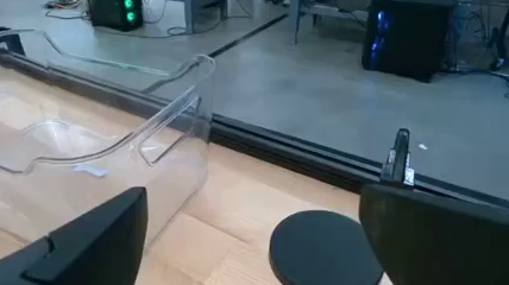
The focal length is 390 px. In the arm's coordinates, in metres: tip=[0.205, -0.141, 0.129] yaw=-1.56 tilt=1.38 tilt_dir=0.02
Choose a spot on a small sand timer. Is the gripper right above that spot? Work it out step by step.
Small sand timer: at (325, 282)
Where the gripper would land: below the image
Gap right in the image ≈ 0.026 m
Gap up in the image ≈ 0.012 m
Image right, in the arm's axes = (cos(yaw), sin(yaw)) = (cos(-1.56), sin(-1.56)) = (0.011, -1.000)
Image up, in the arm's axes = (-sin(yaw), cos(yaw)) = (1.000, 0.011)
Move = gap right · image right + gap up · image up = 0.026 · (0.011, -1.000) + 0.012 · (1.000, 0.011) = (0.012, -0.026) m
Goal = tip + move = (0.205, -0.141) + (0.012, -0.026) = (0.217, -0.167) m
Distance to move = √(0.012² + (-0.026)²) = 0.029 m
Lined up (within 0.02 m)? 0.029 ≥ 0.02, so no
